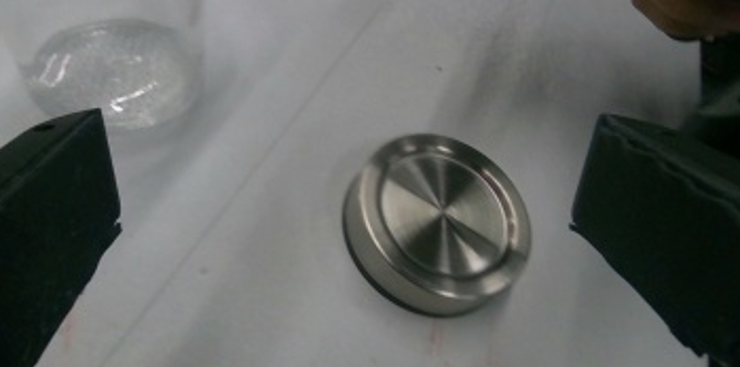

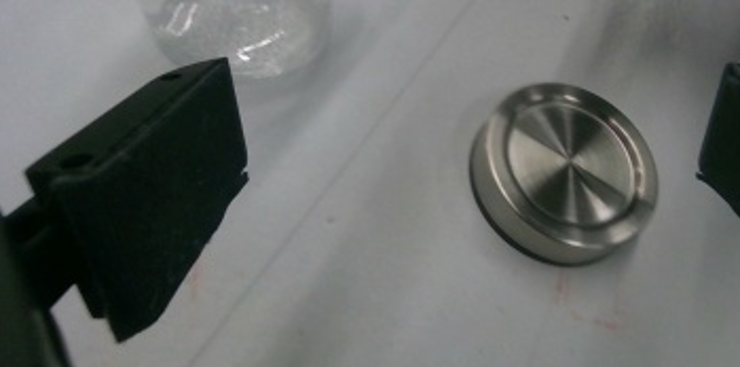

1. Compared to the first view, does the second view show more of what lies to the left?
yes
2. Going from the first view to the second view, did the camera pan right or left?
left
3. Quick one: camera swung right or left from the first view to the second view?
left
